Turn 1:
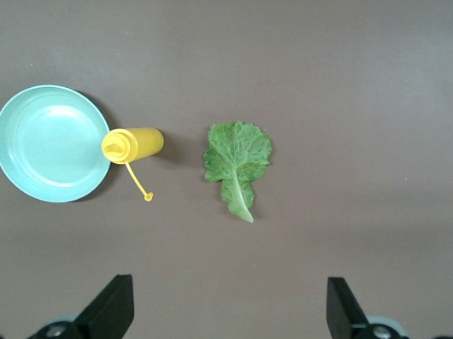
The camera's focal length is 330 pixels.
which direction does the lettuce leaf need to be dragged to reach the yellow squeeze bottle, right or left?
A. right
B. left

B.

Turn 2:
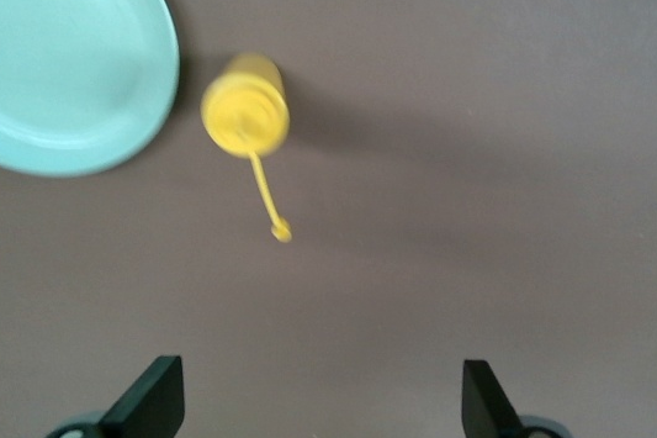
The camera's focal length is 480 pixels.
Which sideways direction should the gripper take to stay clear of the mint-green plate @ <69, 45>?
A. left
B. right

B.

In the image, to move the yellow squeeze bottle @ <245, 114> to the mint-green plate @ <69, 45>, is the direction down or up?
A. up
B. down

A.

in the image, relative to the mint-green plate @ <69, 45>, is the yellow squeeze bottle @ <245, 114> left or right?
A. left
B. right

B.

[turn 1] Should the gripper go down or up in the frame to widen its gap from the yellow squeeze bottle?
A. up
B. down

B.

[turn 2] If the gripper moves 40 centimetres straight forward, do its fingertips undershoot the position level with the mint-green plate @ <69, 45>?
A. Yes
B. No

B.

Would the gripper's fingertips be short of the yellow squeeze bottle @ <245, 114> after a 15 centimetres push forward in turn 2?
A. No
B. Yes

A.

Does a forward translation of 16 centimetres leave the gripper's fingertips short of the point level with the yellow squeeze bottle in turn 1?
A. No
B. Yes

B.

